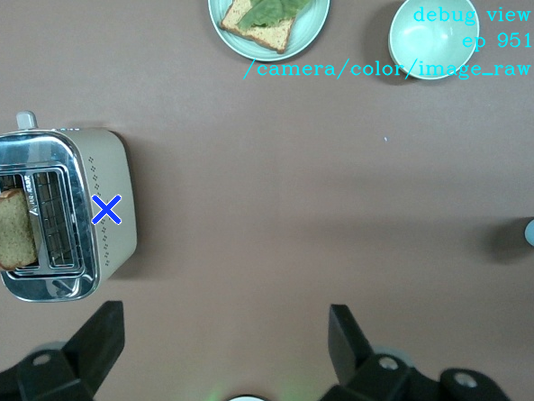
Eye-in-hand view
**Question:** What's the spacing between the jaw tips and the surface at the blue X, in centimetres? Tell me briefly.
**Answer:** 43.3 cm, roughly.

